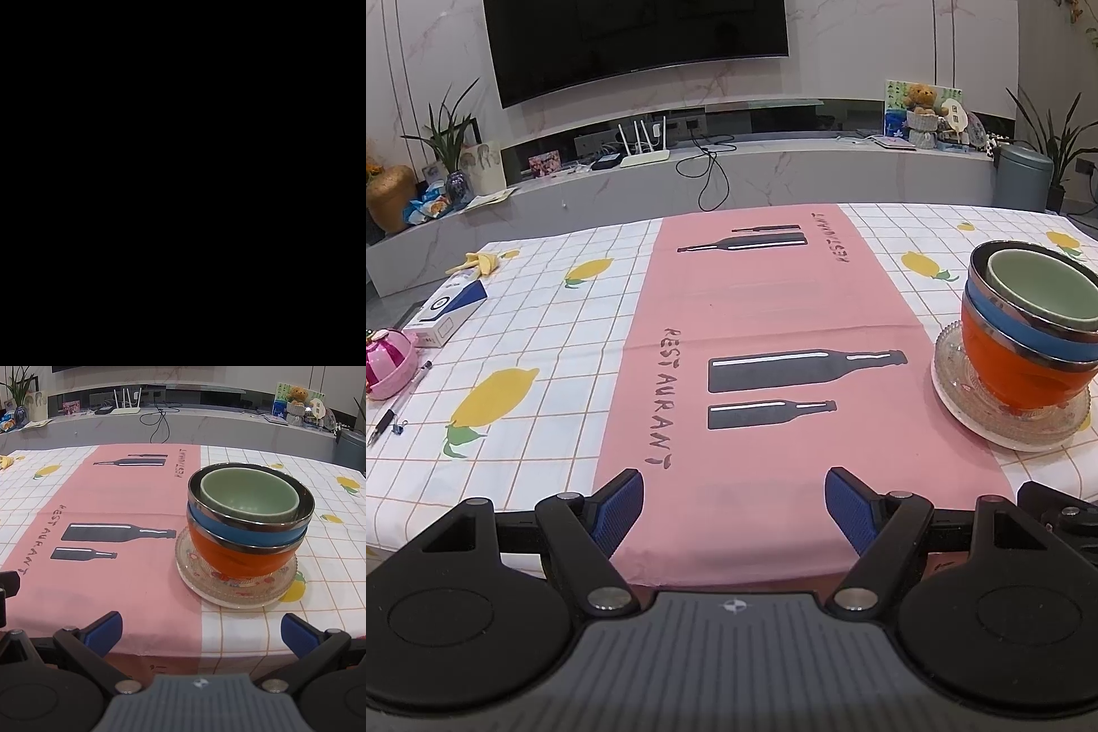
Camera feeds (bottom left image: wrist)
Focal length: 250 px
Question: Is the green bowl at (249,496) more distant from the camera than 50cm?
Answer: no

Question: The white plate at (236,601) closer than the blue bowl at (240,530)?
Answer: no

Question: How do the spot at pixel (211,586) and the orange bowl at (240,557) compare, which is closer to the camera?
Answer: the orange bowl at (240,557)

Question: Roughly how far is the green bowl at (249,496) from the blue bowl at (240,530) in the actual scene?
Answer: 7.3cm

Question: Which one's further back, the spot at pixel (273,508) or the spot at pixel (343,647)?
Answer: the spot at pixel (273,508)

